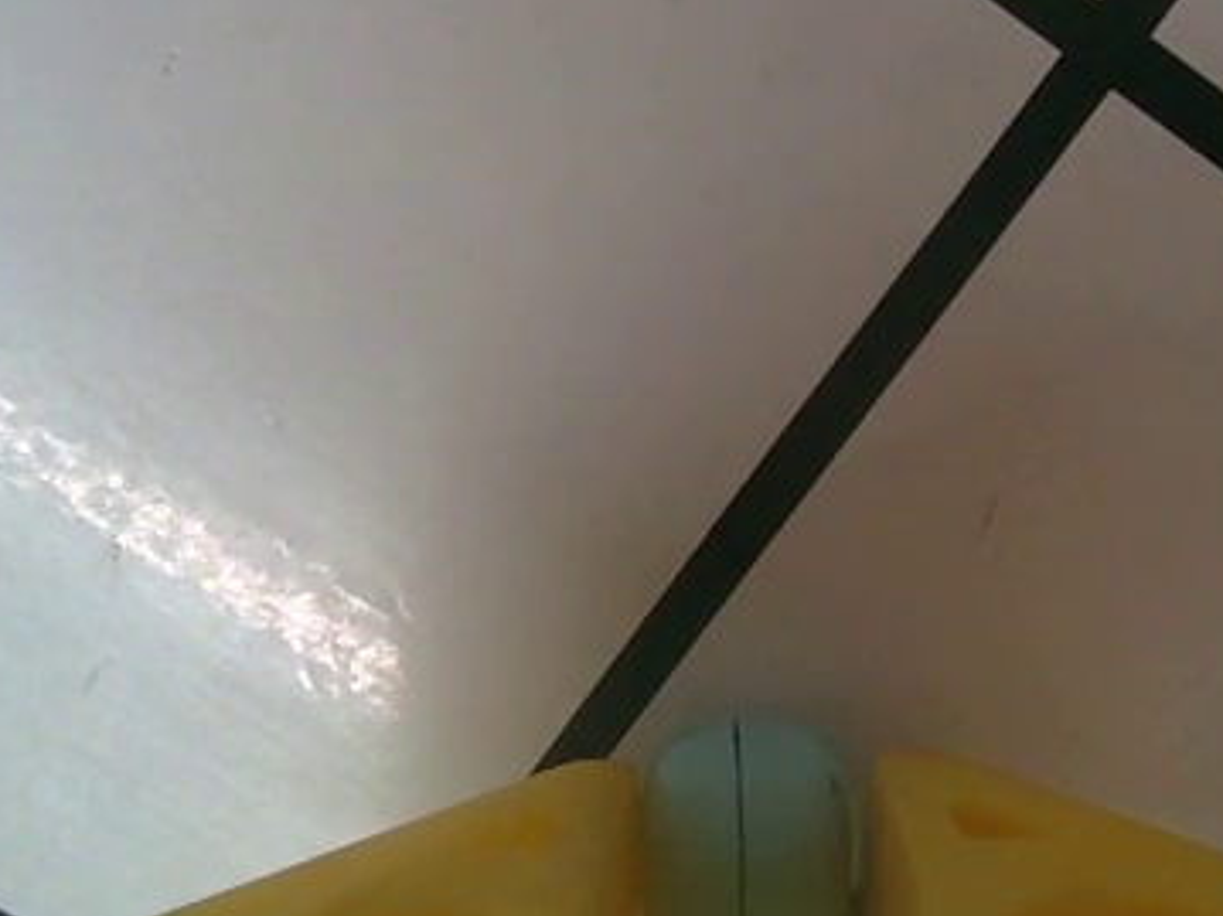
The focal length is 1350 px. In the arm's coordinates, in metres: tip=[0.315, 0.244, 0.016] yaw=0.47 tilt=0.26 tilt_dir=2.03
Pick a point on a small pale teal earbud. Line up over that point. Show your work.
Small pale teal earbud: pixel (744, 801)
Going straight down, the gripper lands at: (754, 827)
Gap right in the image: about 0.000 m
Gap up in the image: about 0.004 m
Image right, in the arm's axes = (cos(yaw), sin(yaw)) = (cos(0.47), sin(0.47)) = (0.892, 0.453)
Image up, in the arm's axes = (-sin(yaw), cos(yaw)) = (-0.453, 0.892)
Move = gap right * image right + gap up * image up = 0.000 * (0.892, 0.453) + 0.004 * (-0.453, 0.892) = (-0.002, 0.004) m
Goal = tip + move = (0.315, 0.244) + (-0.002, 0.004) = (0.313, 0.248) m
Distance to move = sqrt((-0.002)^2 + 0.004^2) = 0.004 m
Lined up before moving (within 0.02 m)? 0.004 < 0.02, so yes
